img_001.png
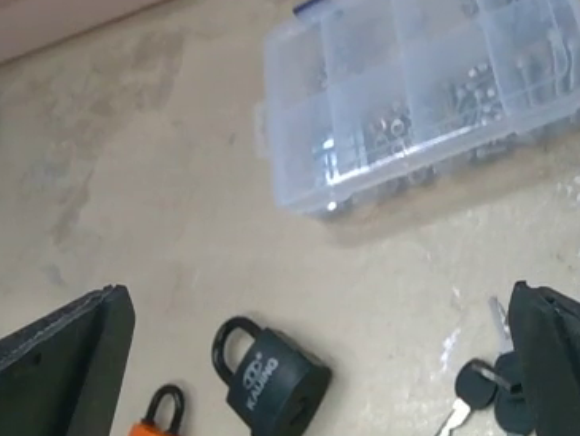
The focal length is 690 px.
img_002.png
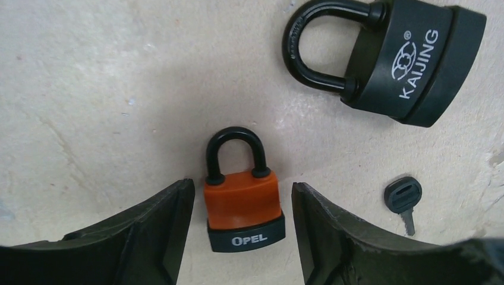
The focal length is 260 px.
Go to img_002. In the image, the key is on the right.
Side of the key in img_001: right.
